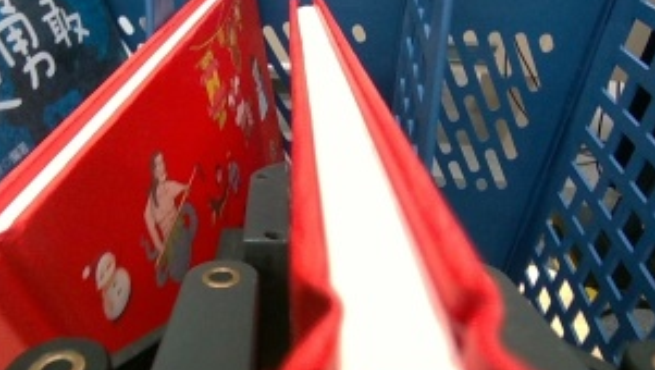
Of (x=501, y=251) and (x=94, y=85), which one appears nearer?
(x=94, y=85)

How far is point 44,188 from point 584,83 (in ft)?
0.729

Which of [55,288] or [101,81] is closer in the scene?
[55,288]

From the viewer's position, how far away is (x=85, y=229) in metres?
0.077

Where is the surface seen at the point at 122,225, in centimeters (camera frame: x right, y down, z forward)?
(-3.8, 0.8, 8.6)

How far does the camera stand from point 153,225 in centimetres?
10.5

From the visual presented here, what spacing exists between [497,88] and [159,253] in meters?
0.183

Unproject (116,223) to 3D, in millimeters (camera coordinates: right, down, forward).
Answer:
(-37, 7, 80)

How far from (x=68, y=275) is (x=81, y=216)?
15mm

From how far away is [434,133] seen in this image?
0.137 m

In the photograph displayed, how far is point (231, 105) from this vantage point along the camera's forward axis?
0.544 feet

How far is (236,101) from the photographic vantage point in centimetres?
17.2

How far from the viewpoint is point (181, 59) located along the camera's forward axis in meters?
0.124

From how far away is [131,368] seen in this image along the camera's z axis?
0.066m

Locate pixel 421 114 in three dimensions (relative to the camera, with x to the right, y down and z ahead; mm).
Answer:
(29, -22, 153)

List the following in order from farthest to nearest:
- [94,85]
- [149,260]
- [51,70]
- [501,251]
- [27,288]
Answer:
[501,251] > [94,85] > [51,70] > [149,260] > [27,288]

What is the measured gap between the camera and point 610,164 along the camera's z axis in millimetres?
199

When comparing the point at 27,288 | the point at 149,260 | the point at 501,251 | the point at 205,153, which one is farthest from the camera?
the point at 501,251

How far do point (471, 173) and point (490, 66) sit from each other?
0.059 meters

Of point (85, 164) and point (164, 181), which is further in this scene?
point (164, 181)

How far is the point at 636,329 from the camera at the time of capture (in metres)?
0.178

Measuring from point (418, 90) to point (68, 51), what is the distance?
0.463ft

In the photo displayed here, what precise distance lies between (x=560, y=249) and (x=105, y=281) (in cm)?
21.6
